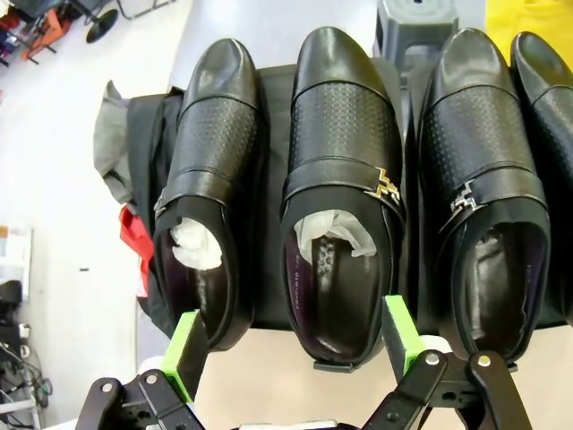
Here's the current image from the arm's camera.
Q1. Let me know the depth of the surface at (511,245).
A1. ~21.0 cm

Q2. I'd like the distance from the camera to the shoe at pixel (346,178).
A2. ~18.9 cm

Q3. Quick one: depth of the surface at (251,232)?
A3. ~25.2 cm

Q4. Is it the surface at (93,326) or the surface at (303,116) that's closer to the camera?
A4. the surface at (303,116)

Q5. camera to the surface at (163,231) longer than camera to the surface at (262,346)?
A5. nope

